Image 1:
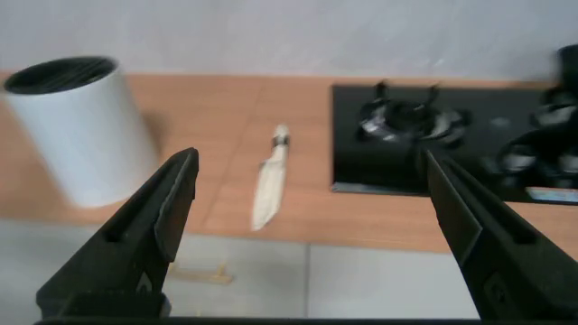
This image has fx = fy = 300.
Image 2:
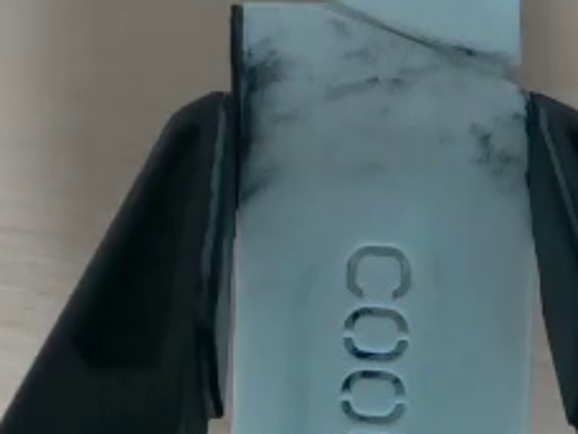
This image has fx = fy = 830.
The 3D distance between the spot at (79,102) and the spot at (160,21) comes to 23 millimeters.
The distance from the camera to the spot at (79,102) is 168 millimeters.
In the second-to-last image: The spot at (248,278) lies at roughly 385 millimeters from the camera.
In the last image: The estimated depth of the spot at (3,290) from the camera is 166 millimeters.
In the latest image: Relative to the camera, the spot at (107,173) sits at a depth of 167 millimeters.
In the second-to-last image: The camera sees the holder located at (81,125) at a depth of 400 millimeters.
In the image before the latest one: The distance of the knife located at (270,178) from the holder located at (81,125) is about 279 millimeters.
